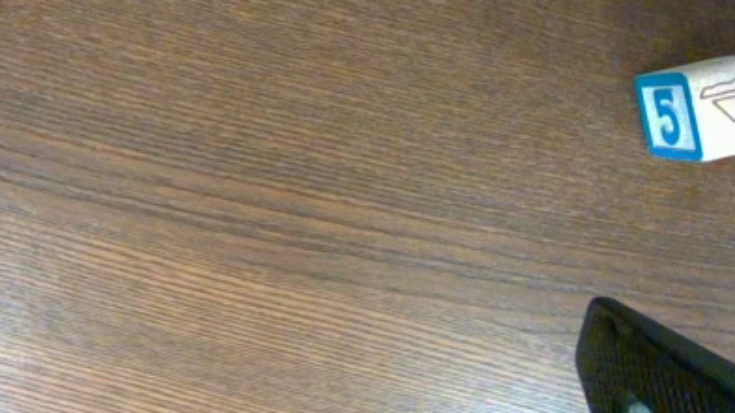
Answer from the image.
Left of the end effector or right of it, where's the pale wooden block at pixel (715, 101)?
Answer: right
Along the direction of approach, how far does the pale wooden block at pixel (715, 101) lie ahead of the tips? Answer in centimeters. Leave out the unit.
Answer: 10.6
